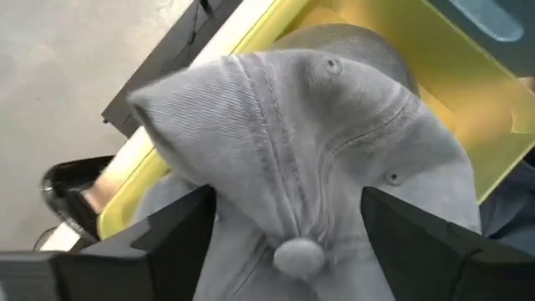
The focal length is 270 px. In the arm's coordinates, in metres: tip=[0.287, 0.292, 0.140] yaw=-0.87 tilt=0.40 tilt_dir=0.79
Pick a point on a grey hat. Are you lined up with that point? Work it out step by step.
Grey hat: at (318, 167)
Where the gripper would land: (294, 200)
Gap right in the image ≈ 0.010 m
Gap up in the image ≈ 0.013 m
Image right, in the arm's axes = (cos(yaw), sin(yaw)) = (cos(-0.87), sin(-0.87)) = (0.645, -0.764)
Image up, in the arm's axes = (-sin(yaw), cos(yaw)) = (0.764, 0.645)
Move = gap right × image right + gap up × image up = 0.010 × (0.645, -0.764) + 0.013 × (0.764, 0.645) = (0.016, 0.001) m
New position = tip + move = (0.287, 0.292) + (0.016, 0.001) = (0.303, 0.293) m
Distance to move = √(0.016² + 0.001²) = 0.016 m
Lined up (within 0.02 m)? 0.016 < 0.02, so yes
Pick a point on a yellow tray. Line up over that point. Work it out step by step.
Yellow tray: at (452, 75)
Where the gripper would land: (294, 200)
Gap right in the image ≈ 0.128 m
Gap up in the image ≈ 0.084 m
Image right, in the arm's axes = (cos(yaw), sin(yaw)) = (cos(-0.87), sin(-0.87)) = (0.645, -0.764)
Image up, in the arm's axes = (-sin(yaw), cos(yaw)) = (0.764, 0.645)
Move = gap right × image right + gap up × image up = 0.128 × (0.645, -0.764) + 0.084 × (0.764, 0.645) = (0.147, -0.044) m
New position = tip + move = (0.287, 0.292) + (0.147, -0.044) = (0.434, 0.248) m
Distance to move = √(0.147² + (-0.044)²) = 0.153 m
Lined up before the move (within 0.02 m)? 0.153 ≥ 0.02, so no
